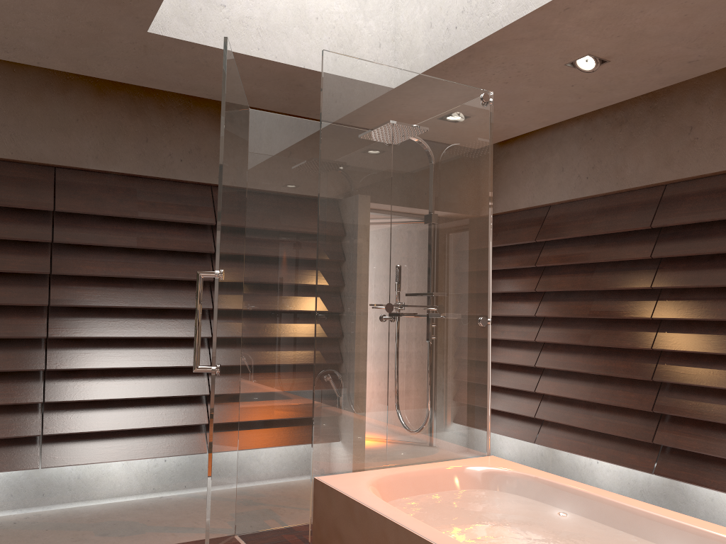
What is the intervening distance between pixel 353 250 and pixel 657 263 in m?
2.35

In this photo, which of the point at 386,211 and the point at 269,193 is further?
the point at 269,193

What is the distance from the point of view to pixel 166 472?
4.17 meters

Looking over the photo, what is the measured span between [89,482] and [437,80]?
3.19 meters

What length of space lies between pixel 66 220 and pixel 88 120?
65 cm

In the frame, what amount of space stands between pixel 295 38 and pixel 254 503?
2.51 metres

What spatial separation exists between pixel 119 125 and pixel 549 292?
128 inches

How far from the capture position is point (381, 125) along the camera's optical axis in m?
2.67

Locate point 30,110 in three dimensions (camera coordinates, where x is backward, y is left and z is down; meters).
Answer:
(-3.78, 2.00, -0.97)

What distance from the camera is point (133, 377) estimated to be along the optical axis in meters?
3.99

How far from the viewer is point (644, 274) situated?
4.00 m

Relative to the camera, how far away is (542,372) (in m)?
4.75

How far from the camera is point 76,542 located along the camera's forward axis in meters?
3.04

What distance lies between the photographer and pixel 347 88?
102 inches

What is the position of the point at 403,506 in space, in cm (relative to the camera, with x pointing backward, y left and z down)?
(-236, -15, 88)

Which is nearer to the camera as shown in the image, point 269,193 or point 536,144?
point 269,193

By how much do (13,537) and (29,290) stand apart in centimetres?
137

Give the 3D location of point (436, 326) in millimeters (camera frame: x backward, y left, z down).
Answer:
(-2762, -322, 241)

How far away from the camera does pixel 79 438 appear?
383cm

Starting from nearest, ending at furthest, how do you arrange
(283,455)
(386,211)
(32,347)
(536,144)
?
1. (386,211)
2. (283,455)
3. (32,347)
4. (536,144)

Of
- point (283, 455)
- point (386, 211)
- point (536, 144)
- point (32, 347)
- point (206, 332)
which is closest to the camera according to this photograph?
point (386, 211)

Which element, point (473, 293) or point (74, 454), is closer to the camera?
point (473, 293)

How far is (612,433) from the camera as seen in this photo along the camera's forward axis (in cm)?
409
